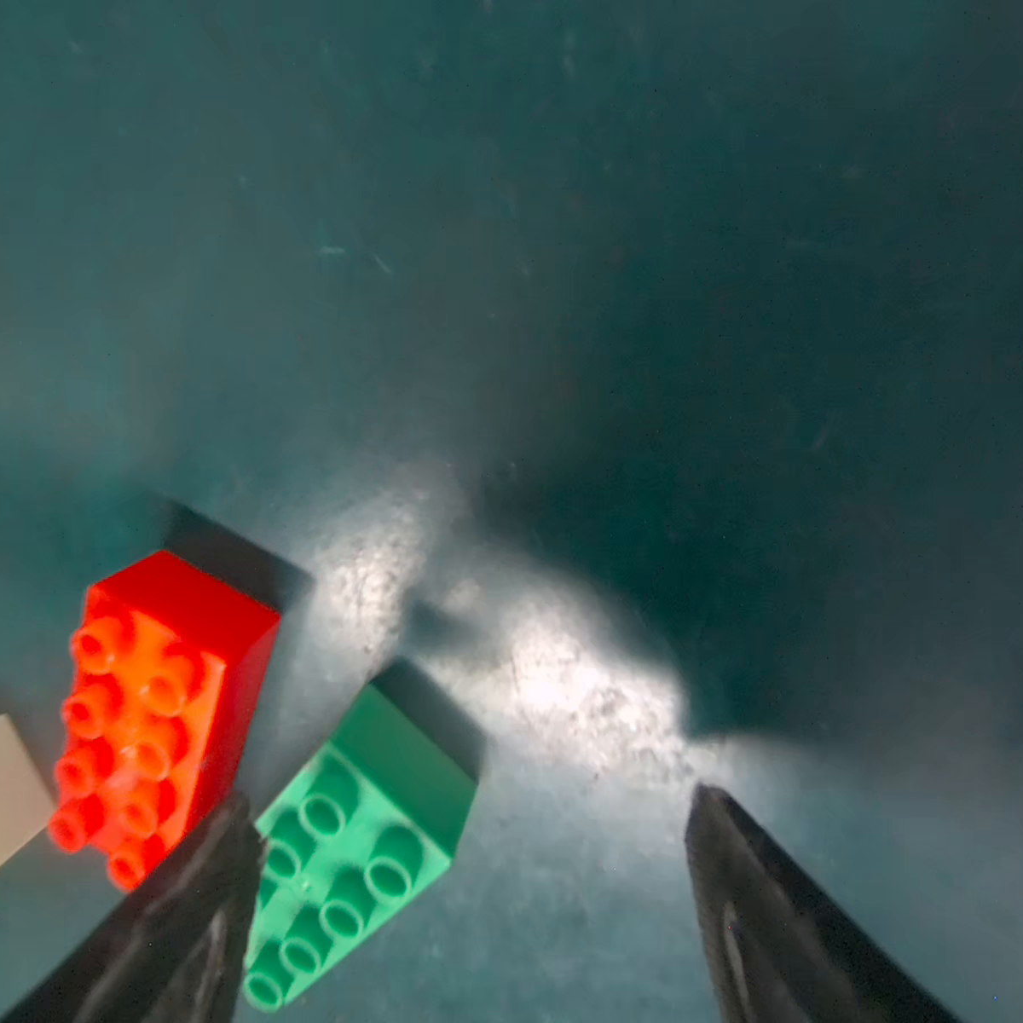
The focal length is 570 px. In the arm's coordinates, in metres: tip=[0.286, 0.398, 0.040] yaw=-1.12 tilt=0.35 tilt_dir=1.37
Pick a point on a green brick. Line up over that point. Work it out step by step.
Green brick: at (363, 825)
Where the gripper would land: (494, 722)
Gap right in the picture ≈ -0.020 m
Gap up in the picture ≈ -0.010 m
Picture right, in the arm's axes = (cos(yaw), sin(yaw)) = (cos(-1.12), sin(-1.12)) = (0.436, -0.900)
Picture up, in the arm's axes = (-sin(yaw), cos(yaw)) = (0.900, 0.436)
Move = gap right × picture right + gap up × picture up = -0.020 × (0.436, -0.900) + (-0.010) × (0.900, 0.436) = (-0.018, 0.014) m
Goal = tip + move = (0.286, 0.398) + (-0.018, 0.014) = (0.268, 0.412) m
Distance to move = √((-0.018)² + 0.014²) = 0.023 m
Lined up before moving (within 0.02 m)? 0.023 ≥ 0.02, so no
